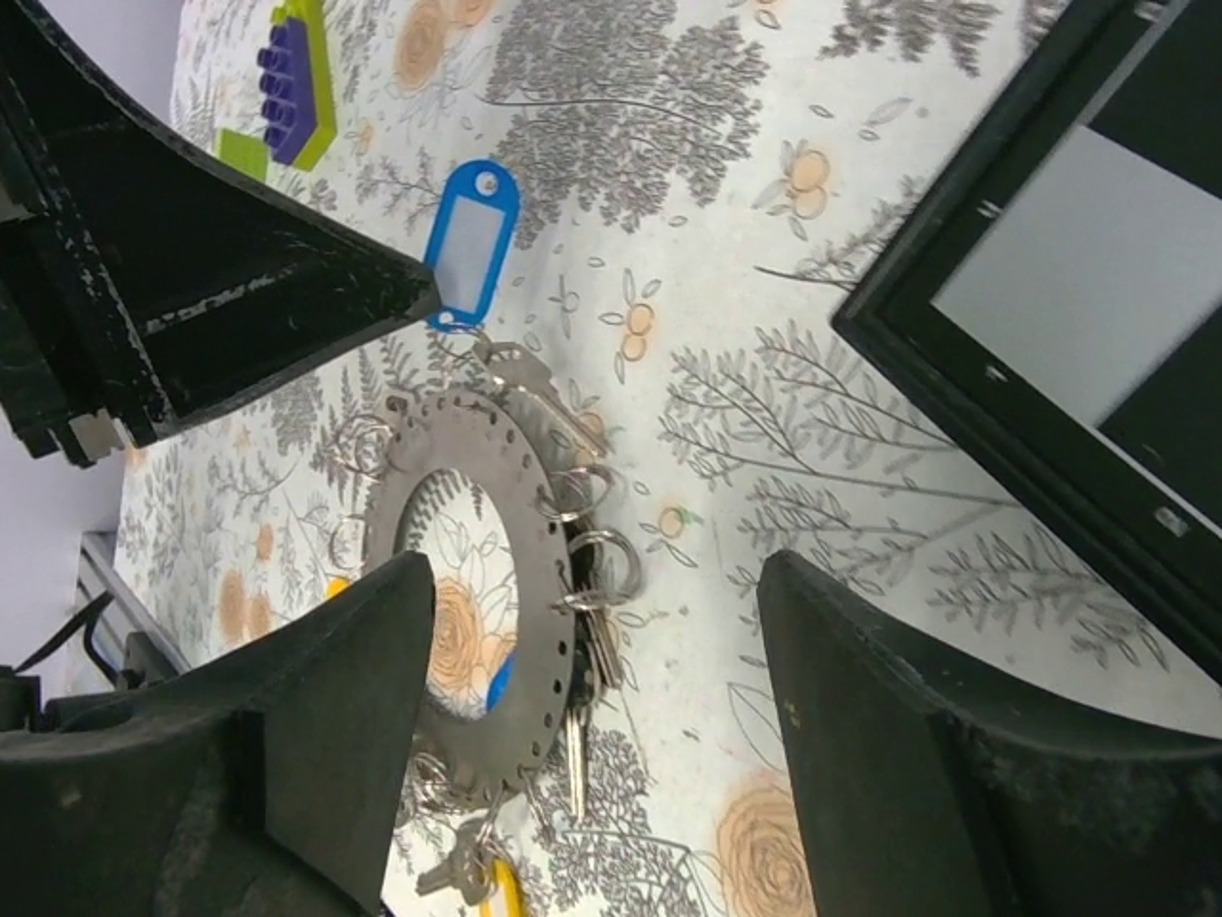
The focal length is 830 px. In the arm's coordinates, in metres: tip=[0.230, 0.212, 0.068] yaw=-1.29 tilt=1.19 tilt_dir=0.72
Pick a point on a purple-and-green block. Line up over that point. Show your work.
Purple-and-green block: at (296, 86)
Where the gripper would land: (798, 568)
Error right in the picture ≈ -0.249 m
Error up in the picture ≈ 0.225 m
Picture right, in the arm's axes = (cos(yaw), sin(yaw)) = (cos(-1.29), sin(-1.29)) = (0.277, -0.961)
Picture up, in the arm's axes = (-sin(yaw), cos(yaw)) = (0.961, 0.277)
Move = error right × picture right + error up × picture up = -0.249 × (0.277, -0.961) + 0.225 × (0.961, 0.277) = (0.147, 0.302) m
New position = tip + move = (0.230, 0.212) + (0.147, 0.302) = (0.377, 0.514) m
Length of the move = √(0.147² + 0.302²) = 0.336 m
Lined up before moving (within 0.02 m)? 0.336 ≥ 0.02, so no
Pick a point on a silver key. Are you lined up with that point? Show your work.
Silver key: at (459, 874)
Where the gripper would land: (798, 568)
Error right in the picture ≈ -0.135 m
Error up in the picture ≈ -0.101 m
Picture right, in the arm's axes = (cos(yaw), sin(yaw)) = (cos(-1.29), sin(-1.29)) = (0.277, -0.961)
Picture up, in the arm's axes = (-sin(yaw), cos(yaw)) = (0.961, 0.277)
Move = error right × picture right + error up × picture up = -0.135 × (0.277, -0.961) + (-0.101) × (0.961, 0.277) = (-0.134, 0.102) m
New position = tip + move = (0.230, 0.212) + (-0.134, 0.102) = (0.096, 0.314) m
Length of the move = √((-0.134)² + 0.102²) = 0.168 m
Lined up (within 0.02 m)? 0.168 ≥ 0.02, so no
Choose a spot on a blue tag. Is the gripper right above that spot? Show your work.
Blue tag: at (476, 218)
Where the gripper would land: (798, 568)
Error right in the picture ≈ -0.074 m
Error up in the picture ≈ 0.097 m
Picture right, in the arm's axes = (cos(yaw), sin(yaw)) = (cos(-1.29), sin(-1.29)) = (0.277, -0.961)
Picture up, in the arm's axes = (-sin(yaw), cos(yaw)) = (0.961, 0.277)
Move = error right × picture right + error up × picture up = -0.074 × (0.277, -0.961) + 0.097 × (0.961, 0.277) = (0.073, 0.098) m
New position = tip + move = (0.230, 0.212) + (0.073, 0.098) = (0.303, 0.310) m
Length of the move = √(0.073² + 0.098²) = 0.122 m
Lined up (within 0.02 m)? 0.122 ≥ 0.02, so no
